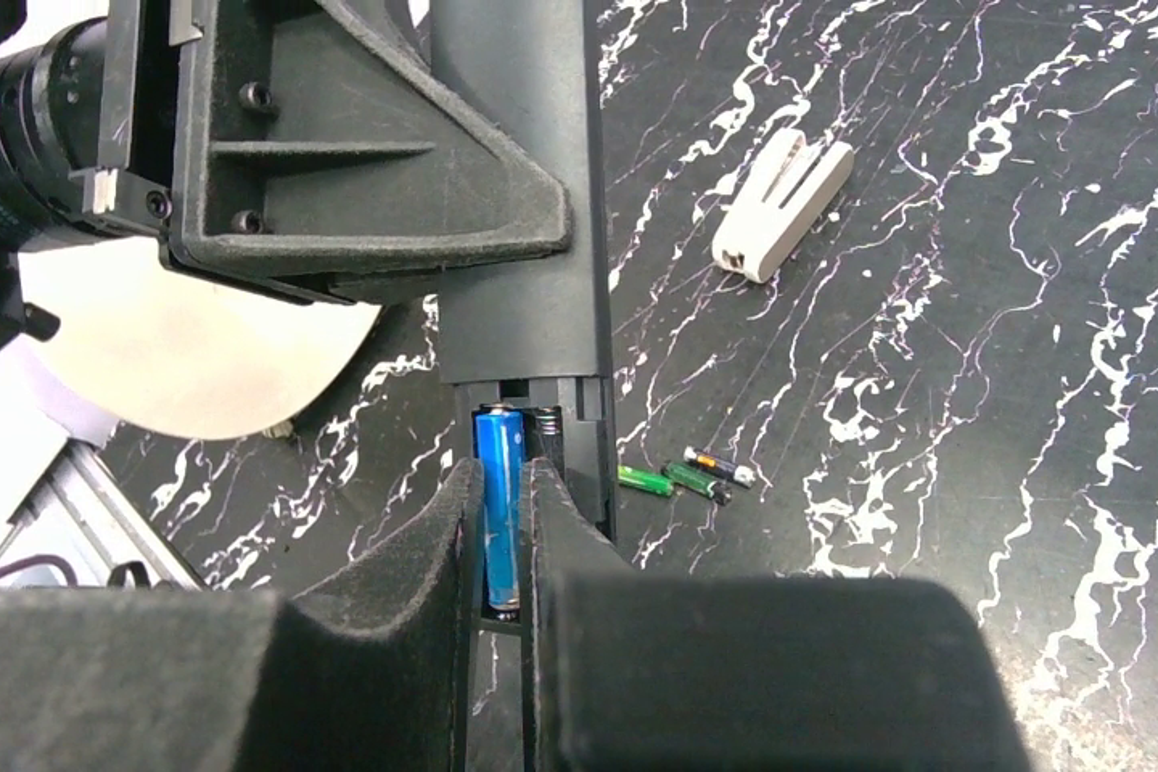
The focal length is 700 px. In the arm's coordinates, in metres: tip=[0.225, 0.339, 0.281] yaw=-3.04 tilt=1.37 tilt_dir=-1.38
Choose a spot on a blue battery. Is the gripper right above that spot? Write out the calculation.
Blue battery: pixel (497, 425)
Spot straight below the gripper: (735, 636)
Error right in the image ~ 0.004 m
Error up in the image ~ 0.007 m
Image right, in the arm's axes = (cos(yaw), sin(yaw)) = (cos(-3.04), sin(-3.04)) = (-0.995, -0.101)
Image up, in the arm's axes = (-sin(yaw), cos(yaw)) = (0.101, -0.995)
Move = error right * image right + error up * image up = 0.004 * (-0.995, -0.101) + 0.007 * (0.101, -0.995) = (-0.003, -0.007) m
Target = tip + move = (0.225, 0.339) + (-0.003, -0.007) = (0.222, 0.332) m
Length of the move = sqrt((-0.003)**2 + (-0.007)**2) = 0.008 m
Lined up (within 0.02 m)? 0.008 < 0.02, so yes
